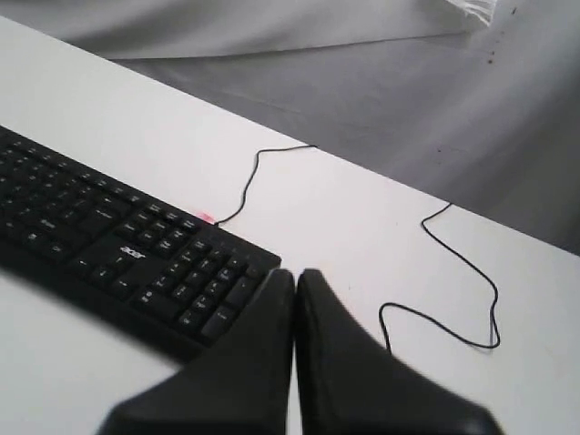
**If you measured straight from pixel (395, 333) to pixel (245, 60) with a ruler, what would you get? Measure in metres. No need to be exact.**
1.03

**Camera-to-pixel (395, 333) range? Measure in metres. No need to be exact.**
0.44

**Pixel (475, 400) or pixel (245, 60), which one's closer?**
pixel (475, 400)

